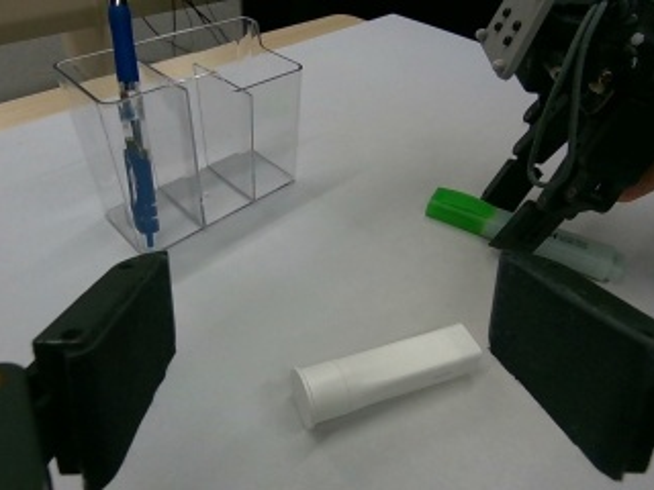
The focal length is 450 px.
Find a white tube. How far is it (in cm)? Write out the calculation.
Pixel: (387, 372)
Edge pixels: (378, 348), (395, 396)
Size in the image = √((395 - 378)² + (396 - 348)²) = 51 px
Real size ≈ 2.2 cm
Depth = focal length · real size / size in the image = 450 · 2.2 / 51 = 19.4 cm
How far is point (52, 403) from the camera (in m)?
0.064
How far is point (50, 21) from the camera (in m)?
1.413
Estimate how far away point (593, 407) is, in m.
0.072
